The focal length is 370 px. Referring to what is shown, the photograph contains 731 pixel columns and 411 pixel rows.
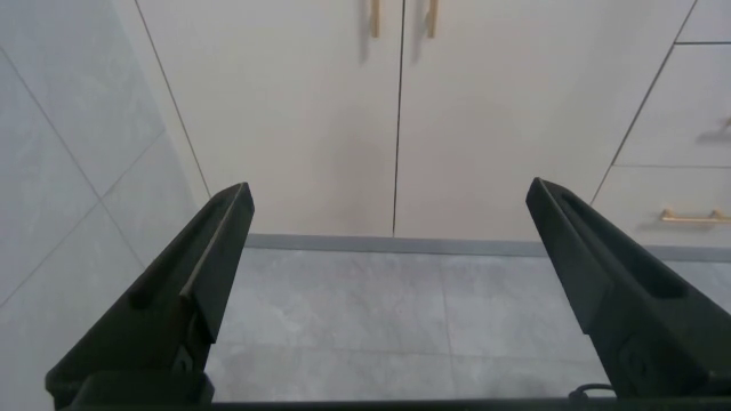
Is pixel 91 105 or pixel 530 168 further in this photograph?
pixel 530 168

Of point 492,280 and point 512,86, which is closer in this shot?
point 512,86

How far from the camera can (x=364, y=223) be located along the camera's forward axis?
2.892ft

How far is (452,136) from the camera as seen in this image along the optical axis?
2.313 feet

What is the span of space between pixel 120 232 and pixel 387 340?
1.872ft

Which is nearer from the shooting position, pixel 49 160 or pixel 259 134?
pixel 49 160

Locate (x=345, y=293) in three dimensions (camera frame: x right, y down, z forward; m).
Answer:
(-0.048, 0.207, 0.926)

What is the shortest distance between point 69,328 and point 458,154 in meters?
0.684

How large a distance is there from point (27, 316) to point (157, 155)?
339mm

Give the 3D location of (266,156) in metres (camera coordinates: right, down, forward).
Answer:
(-0.198, -0.109, 0.751)

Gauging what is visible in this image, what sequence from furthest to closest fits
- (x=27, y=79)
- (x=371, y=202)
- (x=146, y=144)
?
1. (x=371, y=202)
2. (x=146, y=144)
3. (x=27, y=79)

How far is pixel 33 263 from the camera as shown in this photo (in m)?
0.437

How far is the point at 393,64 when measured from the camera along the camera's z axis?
61.5 centimetres

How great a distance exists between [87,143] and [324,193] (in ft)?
1.414

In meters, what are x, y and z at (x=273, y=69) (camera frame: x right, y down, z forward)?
(-0.154, -0.240, 0.626)

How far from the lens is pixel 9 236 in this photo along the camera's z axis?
407mm

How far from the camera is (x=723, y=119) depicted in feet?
2.165

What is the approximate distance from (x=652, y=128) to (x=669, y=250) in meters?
0.456

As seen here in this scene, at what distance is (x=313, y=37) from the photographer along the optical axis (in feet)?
1.926

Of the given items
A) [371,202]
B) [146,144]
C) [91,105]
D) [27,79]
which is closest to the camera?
[27,79]

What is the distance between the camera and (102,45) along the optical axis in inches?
21.21

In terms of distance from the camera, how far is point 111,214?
566mm

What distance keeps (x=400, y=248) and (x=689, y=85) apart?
67.2 centimetres
